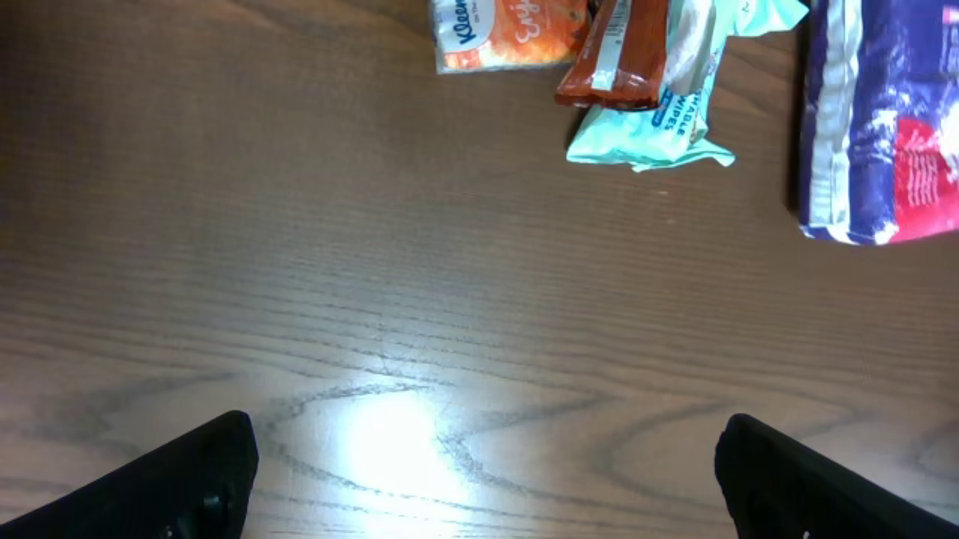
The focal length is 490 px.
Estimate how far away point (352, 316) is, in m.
0.271
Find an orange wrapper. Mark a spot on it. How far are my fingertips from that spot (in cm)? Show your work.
Where the fingertips would meet: at (478, 442), depth ≈ 9.5 cm
Orange wrapper: at (498, 35), depth ≈ 22.1 cm
Ahead = object depth - fingertip depth = 22.1 - 9.5 = 12.6 cm
Right of the fingertips ≈ 0.8 cm
Down from the fingertips ≈ -14.1 cm
Distance = √(ahead² + right² + down²) = √(12.6² + 0.8² + (-14.1)²) = 18.9 cm
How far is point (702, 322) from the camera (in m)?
0.302
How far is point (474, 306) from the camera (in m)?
0.280
